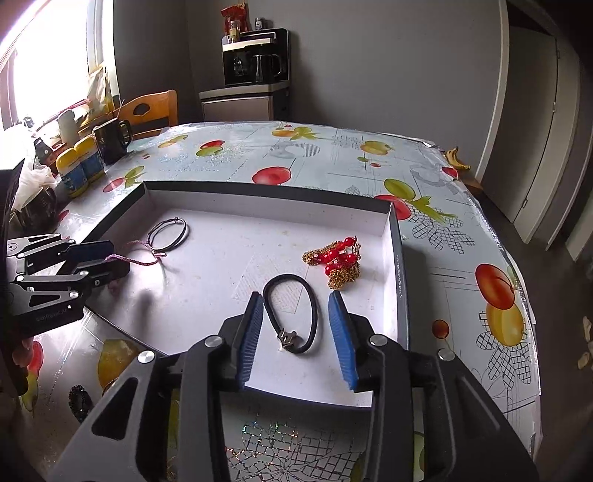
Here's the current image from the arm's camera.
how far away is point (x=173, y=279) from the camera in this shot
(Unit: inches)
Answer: It's about 7.0 in away.
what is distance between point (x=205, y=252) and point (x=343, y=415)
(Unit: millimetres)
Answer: I get 174 mm.
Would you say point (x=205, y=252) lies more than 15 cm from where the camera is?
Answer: yep
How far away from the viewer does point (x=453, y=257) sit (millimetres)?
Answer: Looks like 193 mm.
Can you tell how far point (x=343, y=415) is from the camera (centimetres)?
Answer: Approximately 10.6 cm.
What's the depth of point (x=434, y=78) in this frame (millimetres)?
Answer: That's 830 mm.
